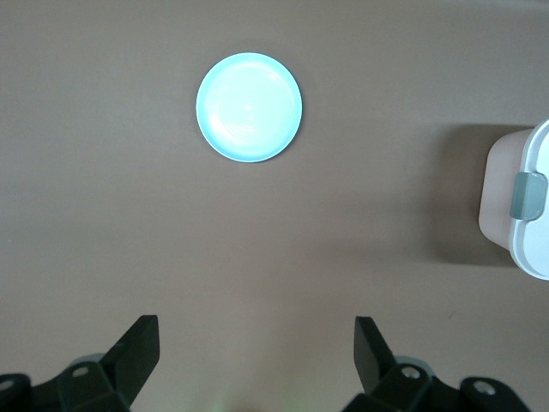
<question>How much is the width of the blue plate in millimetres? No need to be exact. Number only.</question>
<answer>187</answer>
